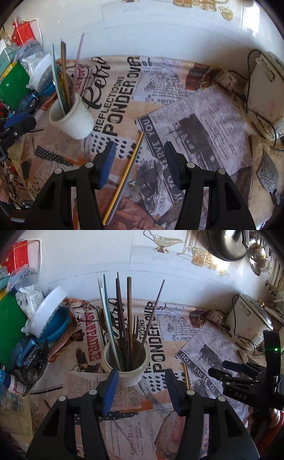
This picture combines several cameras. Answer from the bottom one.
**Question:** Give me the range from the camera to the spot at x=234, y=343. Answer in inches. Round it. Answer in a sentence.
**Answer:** The distance from the camera to the spot at x=234, y=343 is 15 inches.

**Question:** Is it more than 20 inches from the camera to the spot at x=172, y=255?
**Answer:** no

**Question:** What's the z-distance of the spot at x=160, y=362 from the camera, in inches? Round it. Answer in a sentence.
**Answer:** The scene depth at the spot at x=160, y=362 is 12 inches.

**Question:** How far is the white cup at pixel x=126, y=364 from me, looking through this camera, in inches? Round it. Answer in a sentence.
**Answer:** The white cup at pixel x=126, y=364 lies at roughly 9 inches from the camera.

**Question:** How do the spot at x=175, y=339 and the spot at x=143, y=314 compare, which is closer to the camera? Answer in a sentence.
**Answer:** When the spot at x=175, y=339 and the spot at x=143, y=314 are compared by distance to the camera, the closer is the spot at x=175, y=339.

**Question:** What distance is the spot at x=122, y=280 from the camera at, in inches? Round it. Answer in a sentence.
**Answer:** Looking through the camera, the spot at x=122, y=280 is about 13 inches away.

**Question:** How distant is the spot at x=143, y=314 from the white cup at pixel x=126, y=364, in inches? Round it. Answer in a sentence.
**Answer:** Between the white cup at pixel x=126, y=364 and the spot at x=143, y=314, the distance is 10 inches.

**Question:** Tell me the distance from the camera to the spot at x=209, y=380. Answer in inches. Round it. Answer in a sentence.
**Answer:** From where the picture was taken, the spot at x=209, y=380 is about 11 inches away.

